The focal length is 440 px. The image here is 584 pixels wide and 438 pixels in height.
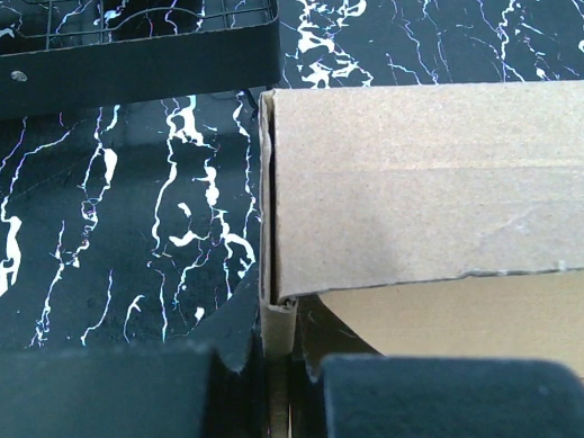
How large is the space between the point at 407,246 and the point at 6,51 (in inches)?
14.72

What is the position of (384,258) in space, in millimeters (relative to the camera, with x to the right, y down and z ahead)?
(17, 7, 80)

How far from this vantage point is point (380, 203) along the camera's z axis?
0.085 meters

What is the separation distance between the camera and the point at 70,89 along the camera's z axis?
262mm

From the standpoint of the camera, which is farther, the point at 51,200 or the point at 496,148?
the point at 51,200

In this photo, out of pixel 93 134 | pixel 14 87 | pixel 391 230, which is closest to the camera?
pixel 391 230

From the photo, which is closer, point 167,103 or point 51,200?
point 51,200

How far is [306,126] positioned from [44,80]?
0.729 feet

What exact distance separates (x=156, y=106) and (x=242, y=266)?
13.6 cm

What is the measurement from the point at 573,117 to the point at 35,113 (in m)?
0.292

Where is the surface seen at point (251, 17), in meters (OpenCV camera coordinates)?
(-0.032, -0.160, 0.347)

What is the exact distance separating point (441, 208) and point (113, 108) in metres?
0.286

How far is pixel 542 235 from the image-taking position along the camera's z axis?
0.269ft

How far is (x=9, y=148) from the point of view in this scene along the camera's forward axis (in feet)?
0.978

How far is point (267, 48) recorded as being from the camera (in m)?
0.256

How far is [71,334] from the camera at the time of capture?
0.248m

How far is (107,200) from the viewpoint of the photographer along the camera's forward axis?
0.282m

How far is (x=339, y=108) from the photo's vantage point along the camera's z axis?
0.324 ft

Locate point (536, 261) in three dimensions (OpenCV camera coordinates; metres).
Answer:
(0.045, 0.008, 0.080)

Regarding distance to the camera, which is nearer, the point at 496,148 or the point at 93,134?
the point at 496,148

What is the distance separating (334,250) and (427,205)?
0.82 inches

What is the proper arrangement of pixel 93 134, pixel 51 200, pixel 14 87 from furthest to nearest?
1. pixel 93 134
2. pixel 51 200
3. pixel 14 87

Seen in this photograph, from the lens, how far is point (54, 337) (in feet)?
0.811
